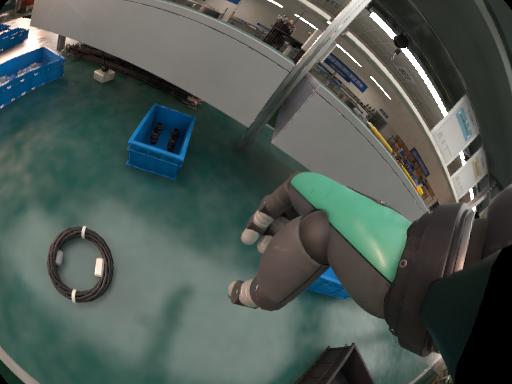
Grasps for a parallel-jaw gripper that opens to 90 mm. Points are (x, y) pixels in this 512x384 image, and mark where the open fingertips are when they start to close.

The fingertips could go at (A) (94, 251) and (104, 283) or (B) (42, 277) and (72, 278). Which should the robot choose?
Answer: B

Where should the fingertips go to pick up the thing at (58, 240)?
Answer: [[92, 250], [106, 235]]

